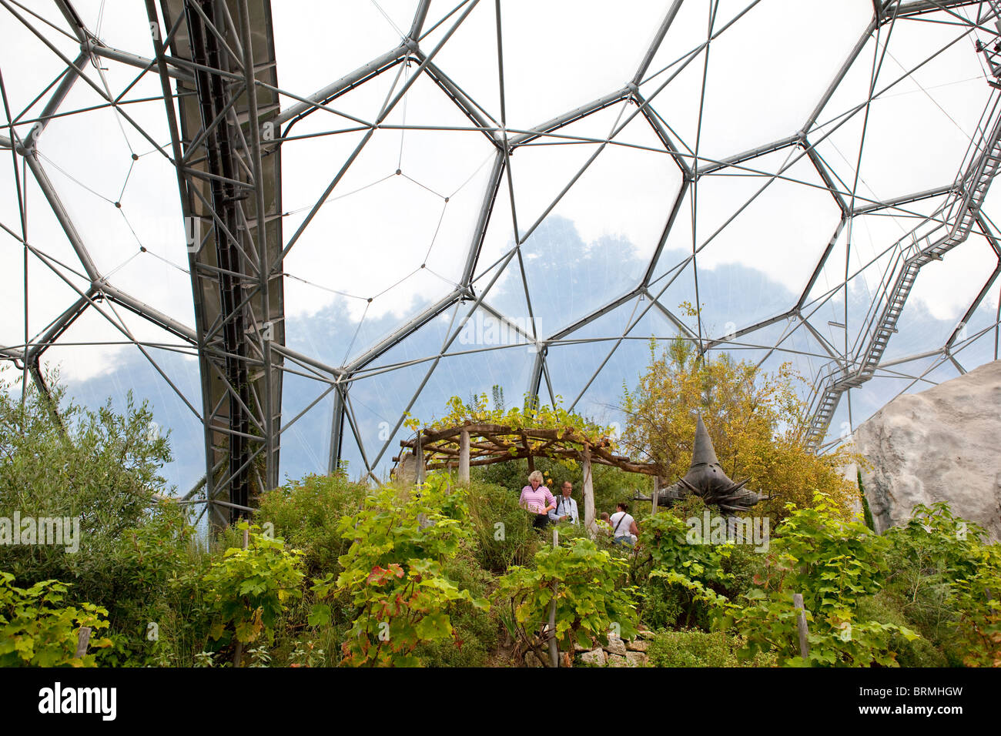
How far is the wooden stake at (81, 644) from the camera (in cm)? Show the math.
Endpoints: (86, 626), (80, 658)
Physical span ≈ 29.7 cm
Span in pixels = √((86 - 80)² + (658 - 626)²) = 33 px
Focal length ≈ 700 px
Distance from the camera = focal length × physical span / span in pixels = 700 × 29.7 / 33 = 630.0 cm
